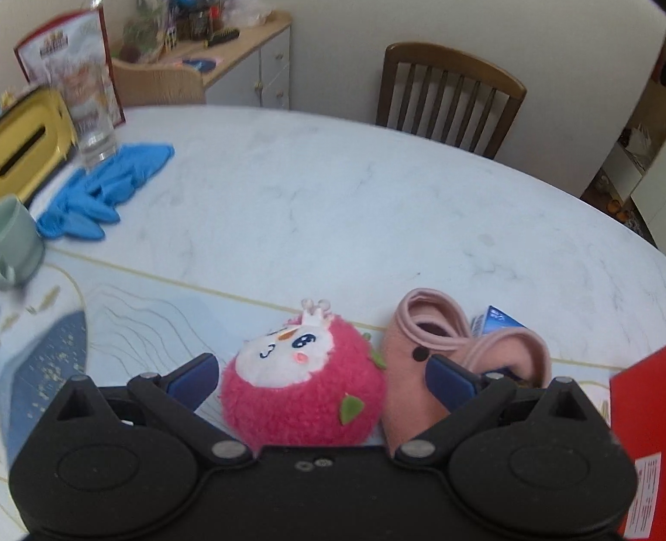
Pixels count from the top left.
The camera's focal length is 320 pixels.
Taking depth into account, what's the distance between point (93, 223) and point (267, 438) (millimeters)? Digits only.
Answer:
287
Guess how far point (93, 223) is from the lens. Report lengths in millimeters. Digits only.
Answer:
266
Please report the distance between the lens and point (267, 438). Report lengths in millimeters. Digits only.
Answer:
135
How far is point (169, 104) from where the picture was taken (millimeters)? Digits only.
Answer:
443
